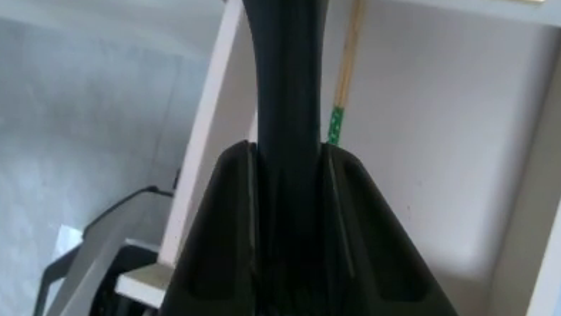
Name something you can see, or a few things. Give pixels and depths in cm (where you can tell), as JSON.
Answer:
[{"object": "open drawer", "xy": [447, 130], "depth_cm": 59.2}, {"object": "spoon", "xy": [284, 86]}]

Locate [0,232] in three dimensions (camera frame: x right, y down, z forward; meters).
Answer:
(-0.767, 0.205, 1.215)

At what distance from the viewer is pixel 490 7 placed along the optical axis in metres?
0.418

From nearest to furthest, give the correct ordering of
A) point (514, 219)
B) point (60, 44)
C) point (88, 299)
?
point (514, 219) → point (88, 299) → point (60, 44)

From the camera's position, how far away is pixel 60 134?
1.162 m

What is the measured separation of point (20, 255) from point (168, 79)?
25.06 inches

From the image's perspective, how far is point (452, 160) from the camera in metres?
0.587

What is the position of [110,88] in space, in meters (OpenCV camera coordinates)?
(-0.424, -0.171, 1.133)

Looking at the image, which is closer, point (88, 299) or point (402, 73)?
point (402, 73)

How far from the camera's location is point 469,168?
582 mm

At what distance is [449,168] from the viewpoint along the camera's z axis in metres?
0.586

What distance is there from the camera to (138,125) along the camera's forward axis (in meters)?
1.112

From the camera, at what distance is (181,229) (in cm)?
46.6

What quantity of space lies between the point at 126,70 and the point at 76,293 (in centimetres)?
54.6

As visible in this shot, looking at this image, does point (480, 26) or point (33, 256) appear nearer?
point (480, 26)

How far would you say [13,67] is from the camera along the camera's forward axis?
3.918 feet

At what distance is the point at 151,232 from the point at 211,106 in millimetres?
461

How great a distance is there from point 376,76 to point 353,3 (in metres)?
0.101
